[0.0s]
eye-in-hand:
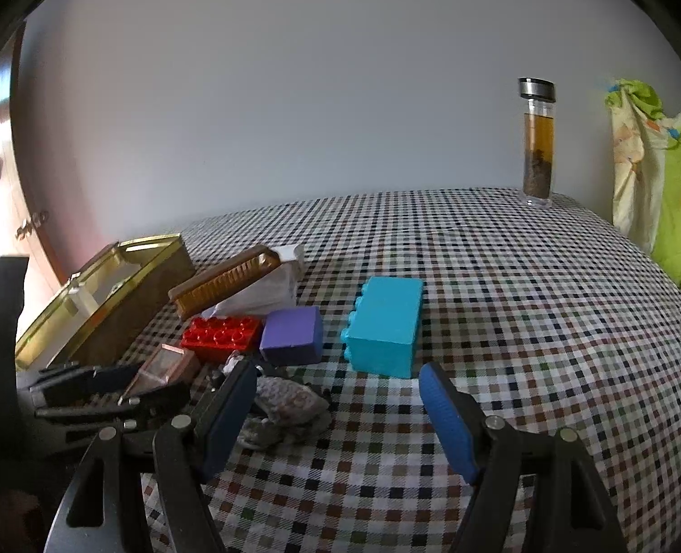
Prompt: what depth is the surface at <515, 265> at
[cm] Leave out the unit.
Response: 23.5

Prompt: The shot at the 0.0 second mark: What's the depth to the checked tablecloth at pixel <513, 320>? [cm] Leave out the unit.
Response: 17.7

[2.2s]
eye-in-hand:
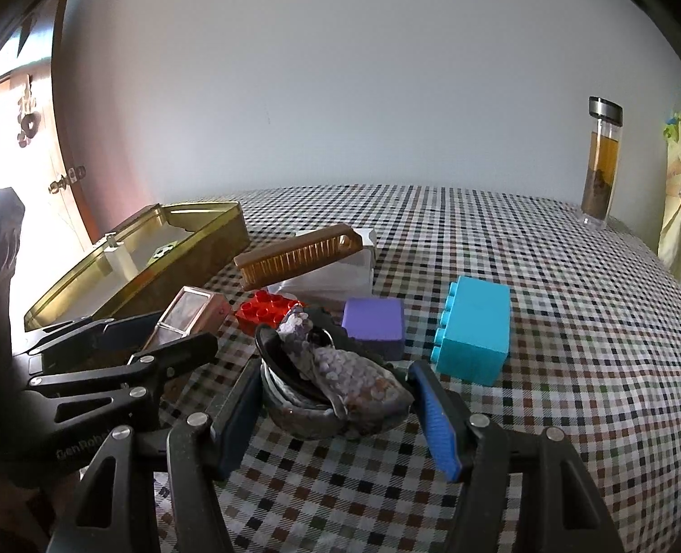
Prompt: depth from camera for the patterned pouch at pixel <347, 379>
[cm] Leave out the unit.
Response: 9.3

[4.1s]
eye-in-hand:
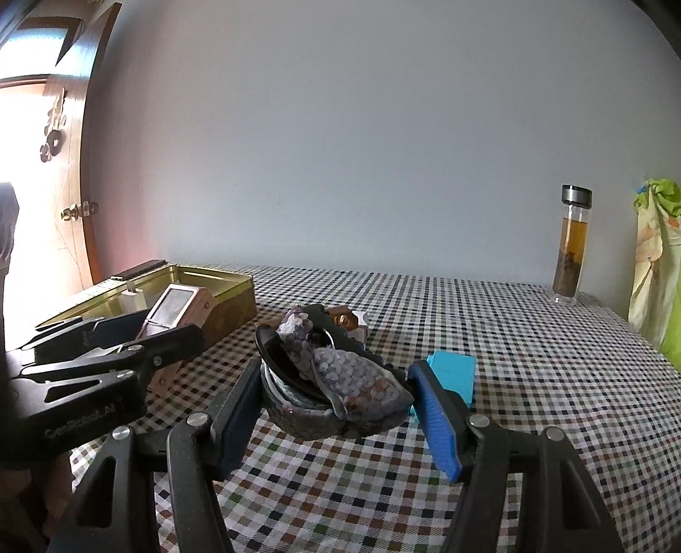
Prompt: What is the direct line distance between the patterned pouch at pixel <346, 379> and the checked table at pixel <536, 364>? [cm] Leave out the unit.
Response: 25.8

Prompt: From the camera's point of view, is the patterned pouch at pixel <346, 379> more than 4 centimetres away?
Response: Yes

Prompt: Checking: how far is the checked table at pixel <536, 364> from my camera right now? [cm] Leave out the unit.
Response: 23.2

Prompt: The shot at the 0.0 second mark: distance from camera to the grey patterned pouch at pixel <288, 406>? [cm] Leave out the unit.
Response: 12.0

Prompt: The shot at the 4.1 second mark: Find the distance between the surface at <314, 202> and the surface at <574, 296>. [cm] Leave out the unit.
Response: 54.7

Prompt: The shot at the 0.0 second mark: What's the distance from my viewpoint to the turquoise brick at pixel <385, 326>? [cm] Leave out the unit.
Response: 15.3

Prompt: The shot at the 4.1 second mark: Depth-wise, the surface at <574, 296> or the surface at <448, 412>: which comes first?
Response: surface at <448, 412>

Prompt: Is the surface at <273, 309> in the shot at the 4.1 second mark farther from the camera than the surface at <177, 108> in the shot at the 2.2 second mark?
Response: No

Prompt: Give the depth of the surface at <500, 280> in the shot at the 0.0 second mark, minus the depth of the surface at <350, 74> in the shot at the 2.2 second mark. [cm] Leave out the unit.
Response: -15.9

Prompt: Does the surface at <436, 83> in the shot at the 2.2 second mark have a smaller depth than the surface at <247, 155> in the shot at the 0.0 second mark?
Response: Yes

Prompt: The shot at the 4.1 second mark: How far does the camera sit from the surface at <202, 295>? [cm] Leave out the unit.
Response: 15.6

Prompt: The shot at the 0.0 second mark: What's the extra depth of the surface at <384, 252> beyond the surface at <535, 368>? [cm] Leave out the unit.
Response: 14.6

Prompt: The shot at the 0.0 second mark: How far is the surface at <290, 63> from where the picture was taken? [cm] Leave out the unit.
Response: 37.0

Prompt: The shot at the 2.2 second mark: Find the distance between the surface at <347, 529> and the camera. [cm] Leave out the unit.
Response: 8.3

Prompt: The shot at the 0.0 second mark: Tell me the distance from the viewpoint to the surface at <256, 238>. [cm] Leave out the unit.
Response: 37.9

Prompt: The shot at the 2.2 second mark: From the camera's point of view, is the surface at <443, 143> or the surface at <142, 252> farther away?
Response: surface at <443, 143>

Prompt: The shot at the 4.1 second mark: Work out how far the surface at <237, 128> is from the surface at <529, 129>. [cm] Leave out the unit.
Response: 62.9

